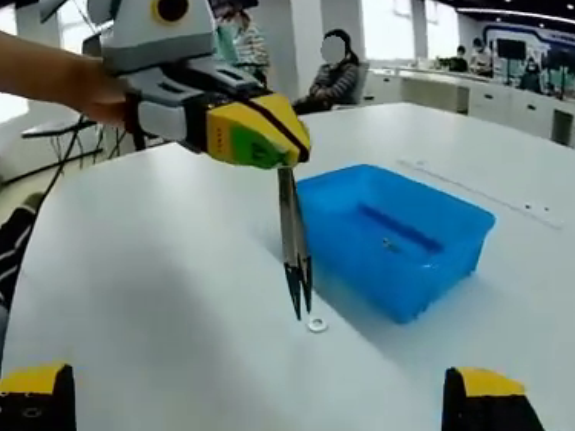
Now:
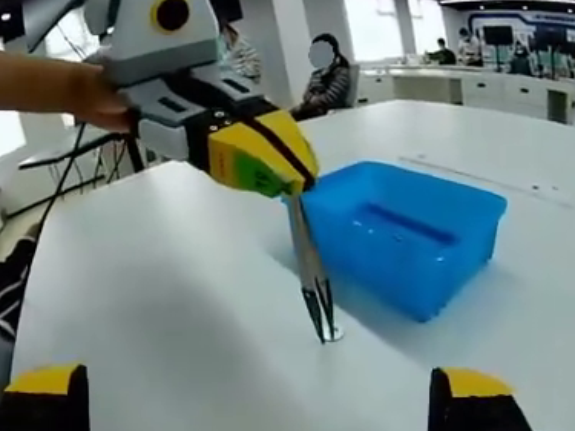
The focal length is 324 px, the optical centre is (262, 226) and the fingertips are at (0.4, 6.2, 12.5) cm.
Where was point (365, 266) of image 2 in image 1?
[352, 264]
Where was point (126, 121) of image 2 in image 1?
[123, 110]
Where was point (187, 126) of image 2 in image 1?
[186, 106]
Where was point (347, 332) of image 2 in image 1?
[329, 325]
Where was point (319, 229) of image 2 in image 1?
[311, 222]
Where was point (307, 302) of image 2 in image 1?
[288, 279]
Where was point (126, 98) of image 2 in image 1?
[126, 84]
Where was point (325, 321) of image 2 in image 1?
[303, 298]
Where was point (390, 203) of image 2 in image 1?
[383, 207]
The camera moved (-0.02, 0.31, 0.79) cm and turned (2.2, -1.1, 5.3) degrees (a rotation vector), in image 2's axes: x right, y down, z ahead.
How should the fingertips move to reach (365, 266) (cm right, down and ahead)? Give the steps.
Same point in image 1: (352, 264)
Lens distortion: small
With the camera's turn undone = (352, 264) rotated by (-2.2, 1.1, -5.3) degrees = (363, 268)
Parallax in x = 363 − 365 = -2 px, too small to triangulate
Depth by eye ≈ 22.6 cm
Right of the camera ≈ 7.5 cm
Down from the camera ≈ 2.9 cm
From the fingertips = (right, down, depth) − fingertips = (7.5, 2.9, 22.6) − (0.4, 6.2, 12.5) = (7.1, -3.3, 10.1) cm
Is that point where the fingertips would close? no
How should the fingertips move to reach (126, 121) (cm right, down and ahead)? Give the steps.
Same point in image 1: (123, 110)
Lens distortion: too large to triangulate
Depth by eye ≈ 21.9 cm
Right of the camera ≈ -10.2 cm
Down from the camera ≈ -7.8 cm
From the fingertips = (right, down, depth) − fingertips = (-10.2, -7.8, 21.9) − (0.4, 6.2, 12.5) = (-10.6, -14.0, 9.4) cm
Is that point where the fingertips would close? no
